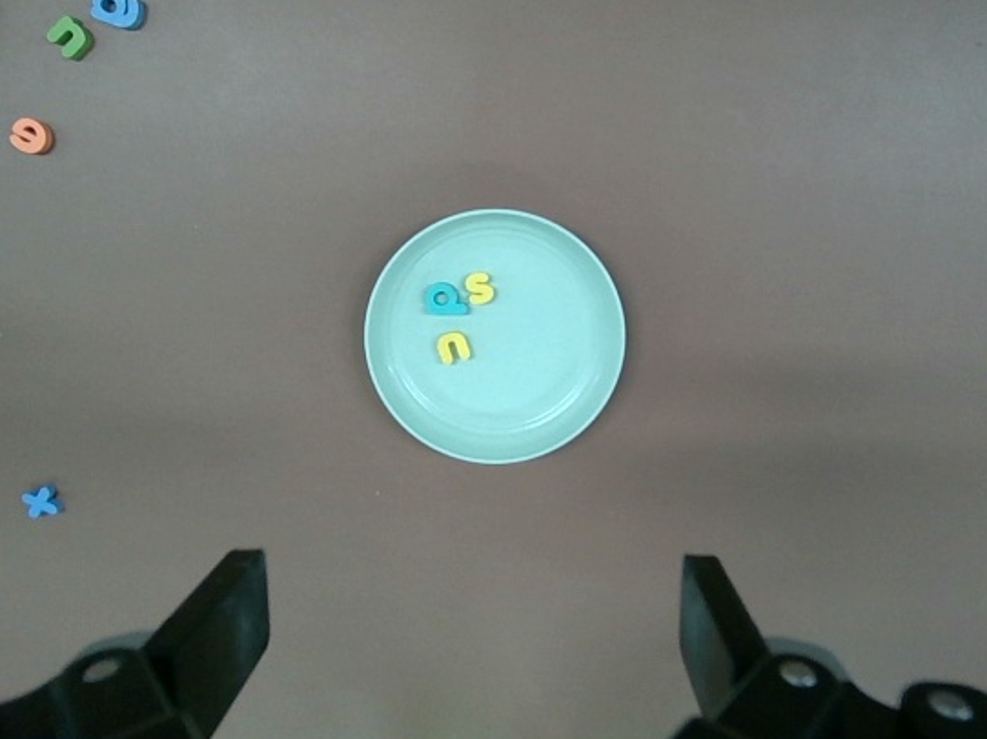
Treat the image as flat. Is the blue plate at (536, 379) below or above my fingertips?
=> above
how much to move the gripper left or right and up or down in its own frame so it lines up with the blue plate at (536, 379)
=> right: 2.2 cm, down: 3.9 cm
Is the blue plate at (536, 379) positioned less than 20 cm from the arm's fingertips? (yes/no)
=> no
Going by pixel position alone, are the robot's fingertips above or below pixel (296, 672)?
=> above
